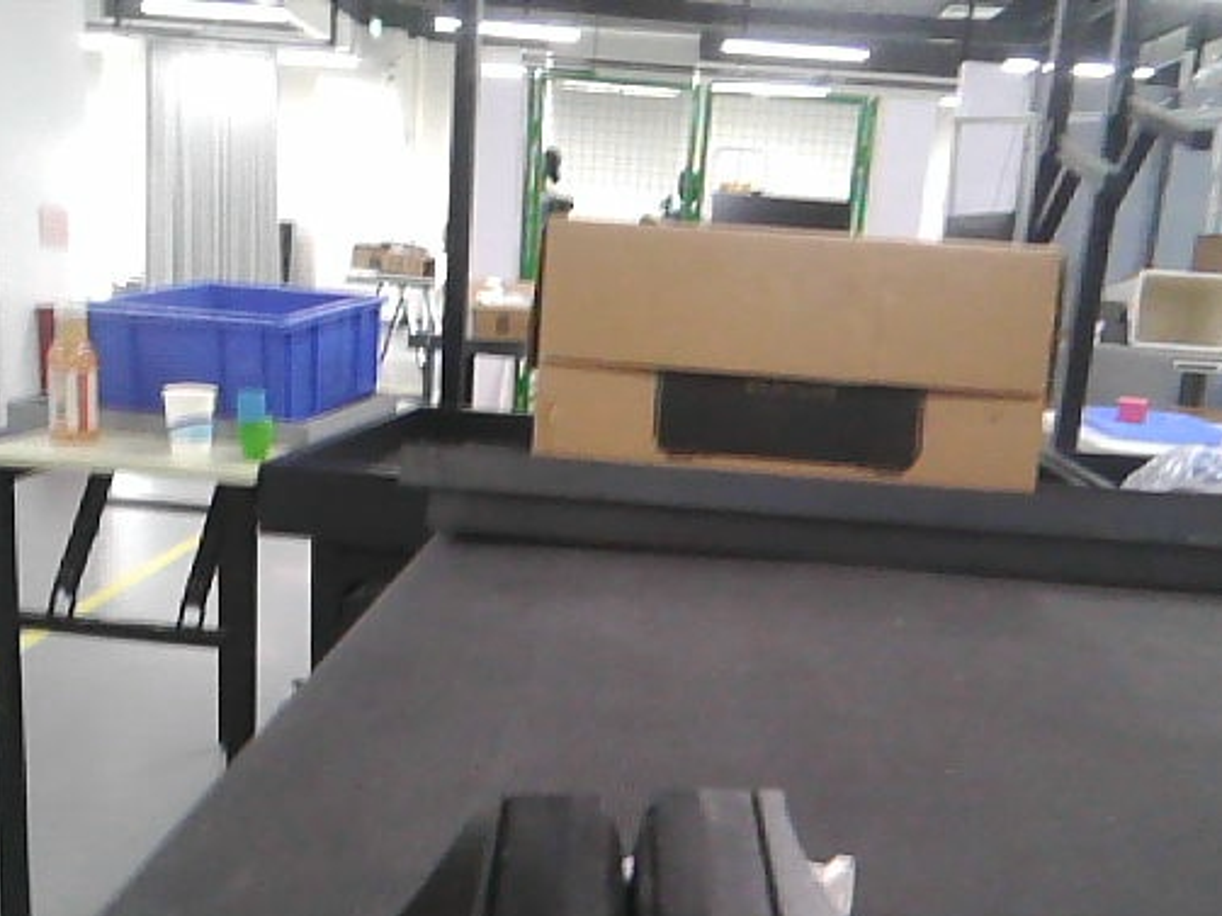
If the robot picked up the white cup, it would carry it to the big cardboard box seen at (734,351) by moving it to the right in the frame.
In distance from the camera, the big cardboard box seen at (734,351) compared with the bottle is closer.
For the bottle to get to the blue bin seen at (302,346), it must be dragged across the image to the right.
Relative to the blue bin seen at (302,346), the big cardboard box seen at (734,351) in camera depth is closer.
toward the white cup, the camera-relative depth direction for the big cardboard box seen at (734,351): farther
